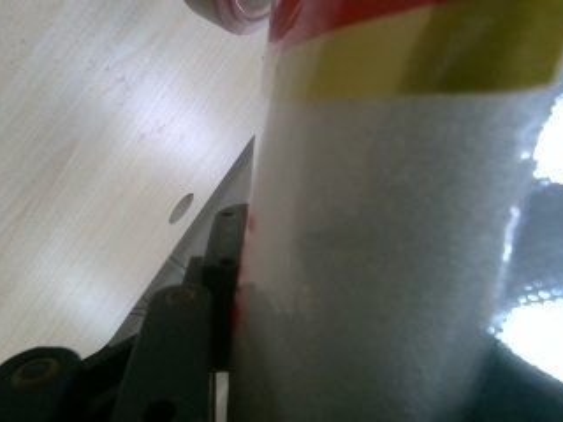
1. How far are pixel <39, 320> and the bag @ <412, 229> from each other?
401 mm
2. Which has the lower depth value, pixel <152, 185> or the bag @ <412, 229>?
The bag @ <412, 229>
3. I want to know how far pixel <78, 319> is from the camera.
436 mm
4. Is pixel <29, 266> farther from the camera than pixel <39, 320>?
No
5. I'd like to know the distance between pixel <6, 236> and pixel <243, 60>.
280 mm
6. Tell me the distance from the camera to pixel <243, 60>.
404 mm
7. From where this photo was taken, how far away is pixel <6, 236>?
238 mm
8. Tell me how far into the scene pixel <152, 130> sits, measured from the camera.
326 mm
